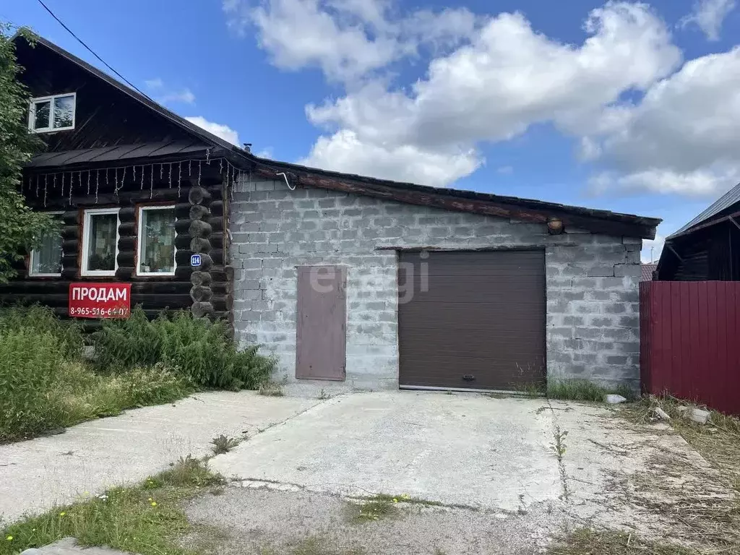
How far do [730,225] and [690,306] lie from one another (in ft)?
18.0

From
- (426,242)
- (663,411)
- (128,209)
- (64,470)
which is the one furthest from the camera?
(128,209)

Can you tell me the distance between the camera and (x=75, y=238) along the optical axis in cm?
1063

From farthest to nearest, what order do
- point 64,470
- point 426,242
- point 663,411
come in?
point 426,242 → point 663,411 → point 64,470

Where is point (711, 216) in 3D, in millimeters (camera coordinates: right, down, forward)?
(8095, -1448, 12312)

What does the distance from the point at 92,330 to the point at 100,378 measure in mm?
2917

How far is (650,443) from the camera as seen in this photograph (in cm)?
554

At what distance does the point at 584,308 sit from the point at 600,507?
451 cm

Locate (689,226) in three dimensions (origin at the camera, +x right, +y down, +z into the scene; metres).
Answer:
(9.27, -1.48, 15.09)

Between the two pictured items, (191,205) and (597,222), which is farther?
(191,205)

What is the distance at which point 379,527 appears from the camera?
3.56m

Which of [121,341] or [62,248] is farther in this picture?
[62,248]

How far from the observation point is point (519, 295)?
8.30m

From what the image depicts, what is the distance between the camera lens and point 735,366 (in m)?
6.71

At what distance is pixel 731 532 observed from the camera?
11.3ft

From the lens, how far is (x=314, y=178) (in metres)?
9.17

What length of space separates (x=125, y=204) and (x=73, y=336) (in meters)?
2.73

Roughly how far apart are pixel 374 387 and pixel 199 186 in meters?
4.95

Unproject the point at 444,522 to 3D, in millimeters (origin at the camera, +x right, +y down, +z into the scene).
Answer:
(522, 1708, 3627)

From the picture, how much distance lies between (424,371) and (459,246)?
2.17 meters

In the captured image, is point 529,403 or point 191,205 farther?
point 191,205

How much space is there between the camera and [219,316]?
9570 millimetres

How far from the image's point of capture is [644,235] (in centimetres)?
751
